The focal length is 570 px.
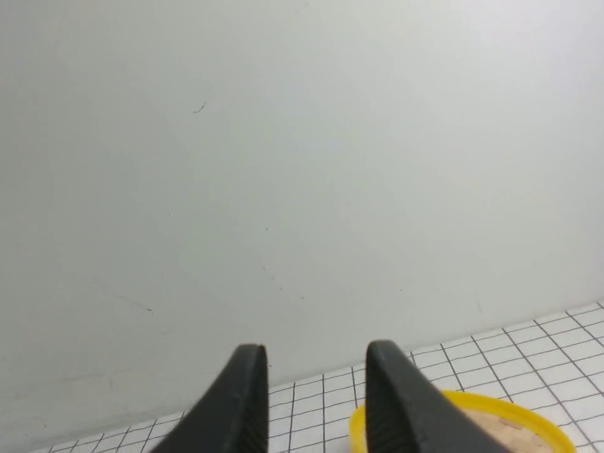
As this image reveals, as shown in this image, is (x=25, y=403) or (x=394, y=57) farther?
(x=25, y=403)

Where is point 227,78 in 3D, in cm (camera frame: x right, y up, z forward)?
(-10.4, 20.6, 79.7)

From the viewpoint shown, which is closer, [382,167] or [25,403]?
[382,167]

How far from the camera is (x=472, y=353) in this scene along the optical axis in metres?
0.846

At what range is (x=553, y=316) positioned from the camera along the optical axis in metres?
0.878

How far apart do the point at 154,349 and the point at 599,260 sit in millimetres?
708

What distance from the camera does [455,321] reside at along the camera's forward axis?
90.1 centimetres

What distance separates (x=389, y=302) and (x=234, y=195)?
29.4 centimetres

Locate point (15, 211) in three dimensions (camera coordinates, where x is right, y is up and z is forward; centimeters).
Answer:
(-43.5, 2.3, 86.3)

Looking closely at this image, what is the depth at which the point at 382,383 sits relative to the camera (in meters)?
0.098

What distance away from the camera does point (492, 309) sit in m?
0.893

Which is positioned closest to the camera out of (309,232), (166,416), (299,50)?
(299,50)

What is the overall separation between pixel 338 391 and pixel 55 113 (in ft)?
1.901

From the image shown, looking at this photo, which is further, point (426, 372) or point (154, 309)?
point (154, 309)

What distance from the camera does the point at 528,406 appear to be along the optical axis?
687 millimetres

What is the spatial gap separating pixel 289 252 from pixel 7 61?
48.0 cm

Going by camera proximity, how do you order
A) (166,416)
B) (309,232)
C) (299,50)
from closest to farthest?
(299,50) < (309,232) < (166,416)

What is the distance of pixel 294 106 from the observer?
80.9cm

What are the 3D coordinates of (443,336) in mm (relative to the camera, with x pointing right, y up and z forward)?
(225, -175, 908)

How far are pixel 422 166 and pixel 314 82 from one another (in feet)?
0.643

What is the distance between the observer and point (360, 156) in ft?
2.721

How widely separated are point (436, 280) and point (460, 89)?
0.285 meters

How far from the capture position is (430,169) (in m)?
0.833
